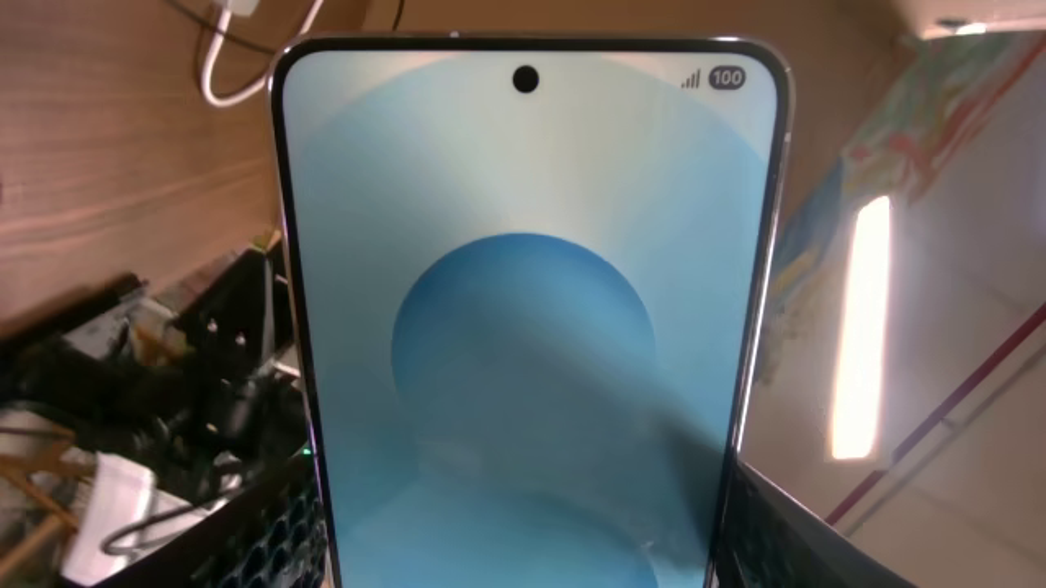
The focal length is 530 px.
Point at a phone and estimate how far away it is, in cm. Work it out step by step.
Position in the image: (528, 178)
Endpoints: (295, 311), (759, 311)
Span in pixels = 759 - 295 = 464 px
Actual span ≈ 7.1 cm
Depth = focal length × actual span / span in pixels = 530 × 7.1 / 464 = 8.1 cm
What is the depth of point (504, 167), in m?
0.074
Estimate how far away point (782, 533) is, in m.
0.068
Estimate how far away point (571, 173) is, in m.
0.074
